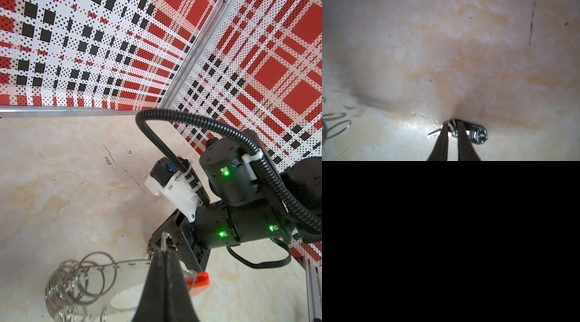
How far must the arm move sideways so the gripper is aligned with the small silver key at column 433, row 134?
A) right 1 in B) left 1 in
B
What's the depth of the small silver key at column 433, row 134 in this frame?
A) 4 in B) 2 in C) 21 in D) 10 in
A
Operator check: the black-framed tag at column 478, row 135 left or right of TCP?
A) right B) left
A
